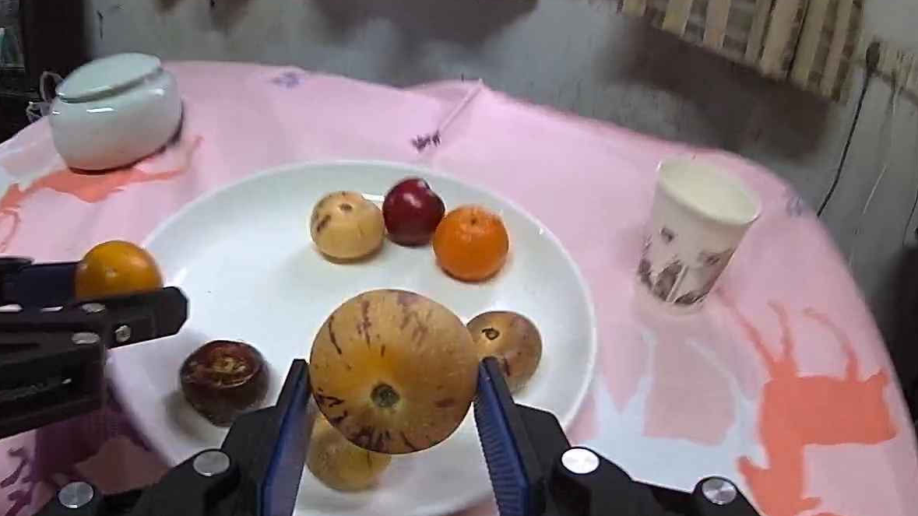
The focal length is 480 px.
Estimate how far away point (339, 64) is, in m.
1.004
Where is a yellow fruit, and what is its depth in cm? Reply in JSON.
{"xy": [393, 362], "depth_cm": 10.2}
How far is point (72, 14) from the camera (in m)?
1.064
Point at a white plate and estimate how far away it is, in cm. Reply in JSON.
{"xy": [237, 250], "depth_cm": 29.8}
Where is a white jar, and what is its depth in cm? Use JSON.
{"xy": [116, 109], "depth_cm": 35.8}
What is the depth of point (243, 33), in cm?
103.2
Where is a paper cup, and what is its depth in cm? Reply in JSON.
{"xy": [705, 211], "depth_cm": 22.3}
